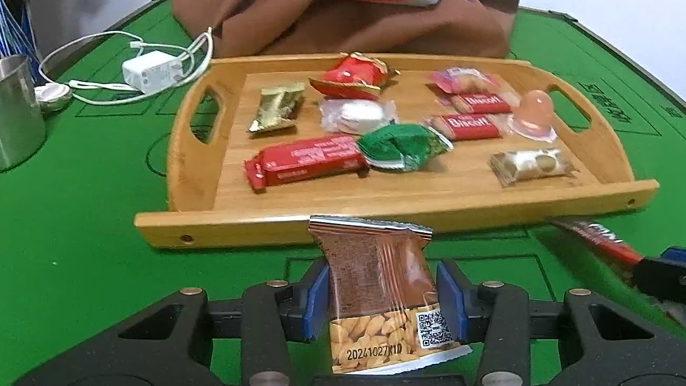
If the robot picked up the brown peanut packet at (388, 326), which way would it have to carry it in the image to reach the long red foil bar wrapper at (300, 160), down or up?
up

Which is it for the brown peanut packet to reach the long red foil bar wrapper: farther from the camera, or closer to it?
farther

